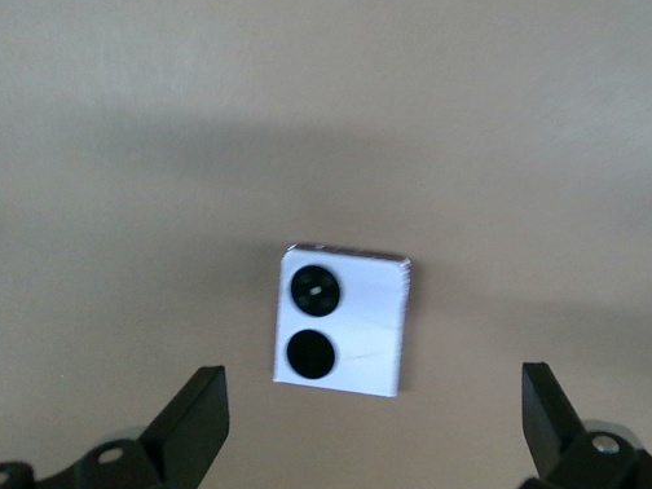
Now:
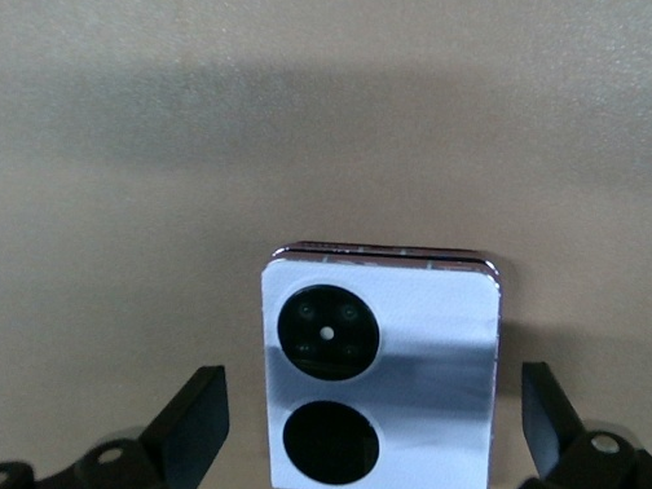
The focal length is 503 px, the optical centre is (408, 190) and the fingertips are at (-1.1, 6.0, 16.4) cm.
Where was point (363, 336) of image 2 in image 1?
[333, 294]
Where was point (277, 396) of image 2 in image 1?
[284, 326]
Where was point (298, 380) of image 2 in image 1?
[296, 317]
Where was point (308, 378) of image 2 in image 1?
[302, 316]
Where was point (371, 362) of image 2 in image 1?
[337, 308]
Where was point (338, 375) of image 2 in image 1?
[318, 314]
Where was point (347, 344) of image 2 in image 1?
[324, 298]
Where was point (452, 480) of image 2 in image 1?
[374, 378]
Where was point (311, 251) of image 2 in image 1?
[310, 246]
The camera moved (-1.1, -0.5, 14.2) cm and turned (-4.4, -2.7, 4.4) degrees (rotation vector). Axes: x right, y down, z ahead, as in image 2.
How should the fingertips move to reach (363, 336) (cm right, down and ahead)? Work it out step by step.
Match in image 1: (333, 294)
Lens distortion: small
Corrected for the turn = (333, 294) rotated by (4.4, 2.7, -4.4) degrees = (364, 258)
Shift in y = 258 - 336 = -78 px
Pixels from centre = 258 - 190 = 68 px
Depth = (focal length * move down - pixels from centre * move ahead) / shift = (503 * (-0.5) - 68 * 14.2) / (-78) = (-251.5 - 965.6) / (-78) = -1217.1 / (-78) = 15.6 cm
Right of the camera = (x - centre x) * depth / focal length = (363 - 408) * 15.6 / 503 = -1.4 cm
Down from the camera = (y - centre y) * depth / focal length = (336 - 190) * 15.6 / 503 = 4.5 cm
Offset = (right, down, depth) - fingertips = (-1.4, 4.5, 15.6) - (-1.1, 6.0, 16.4) = (-0.3, -1.5, -0.8) cm
Would the fingertips close on that exact spot? maybe
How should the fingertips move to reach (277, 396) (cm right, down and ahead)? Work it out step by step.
Match in image 1: (284, 326)
Lens distortion: small
Corrected for the turn = (284, 326) rotated by (4.4, 2.7, -4.4) degrees = (320, 292)
Shift in y = 292 - 396 = -104 px
Pixels from centre = 292 - 190 = 102 px
Depth = (focal length * move down - pixels from centre * move ahead) / shift = (503 * (-0.5) - 102 * 14.2) / (-104) = (-251.5 - 1448.4) / (-104) = -1699.9 / (-104) = 16.3 cm
Right of the camera = (x - centre x) * depth / focal length = (277 - 408) * 16.3 / 503 = -4.2 cm
Down from the camera = (y - centre y) * depth / focal length = (396 - 190) * 16.3 / 503 = 6.7 cm
Offset = (right, down, depth) - fingertips = (-4.2, 6.7, 16.3) - (-1.1, 6.0, 16.4) = (-3.1, 0.7, -0.1) cm
Would the fingertips close on that exact spot? maybe
